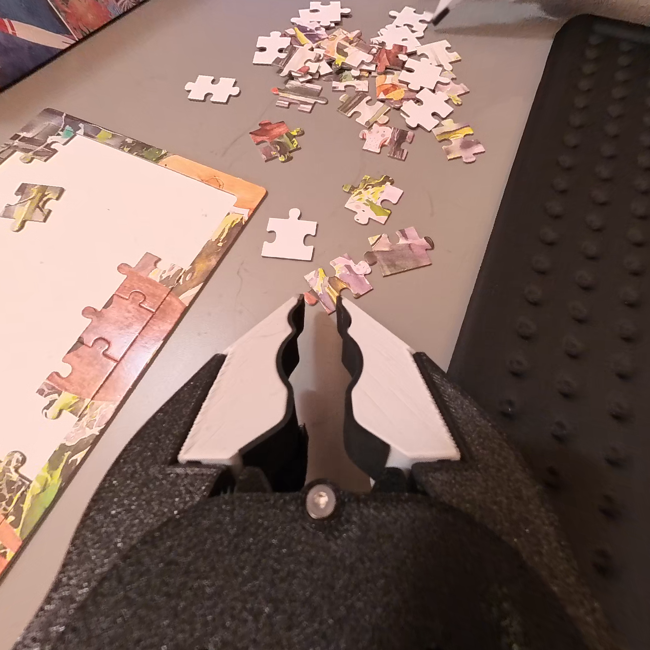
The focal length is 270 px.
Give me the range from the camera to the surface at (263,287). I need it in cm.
17.7

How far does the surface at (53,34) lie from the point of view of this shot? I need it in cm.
24.9

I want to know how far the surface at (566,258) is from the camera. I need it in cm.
15.9

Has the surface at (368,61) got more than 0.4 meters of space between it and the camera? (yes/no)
No.

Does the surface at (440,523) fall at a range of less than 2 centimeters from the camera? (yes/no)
No.

